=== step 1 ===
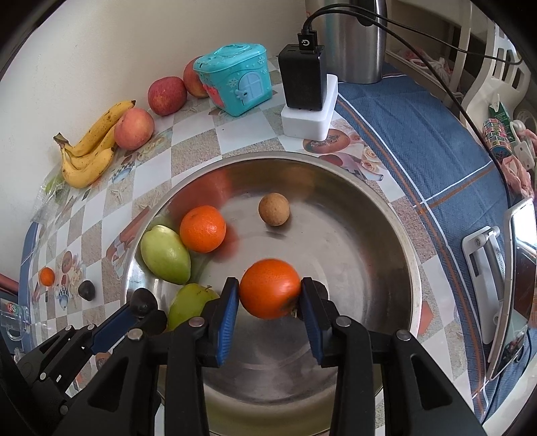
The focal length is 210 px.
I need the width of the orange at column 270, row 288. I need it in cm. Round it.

approximately 3 cm

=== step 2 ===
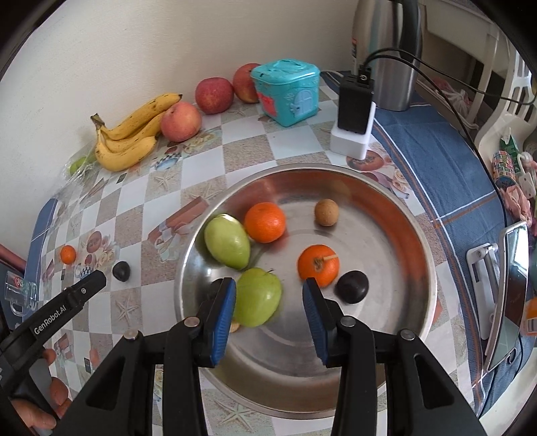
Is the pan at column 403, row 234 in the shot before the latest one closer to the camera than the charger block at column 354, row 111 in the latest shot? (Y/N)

Y

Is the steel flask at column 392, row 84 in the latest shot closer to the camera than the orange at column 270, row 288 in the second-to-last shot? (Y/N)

N

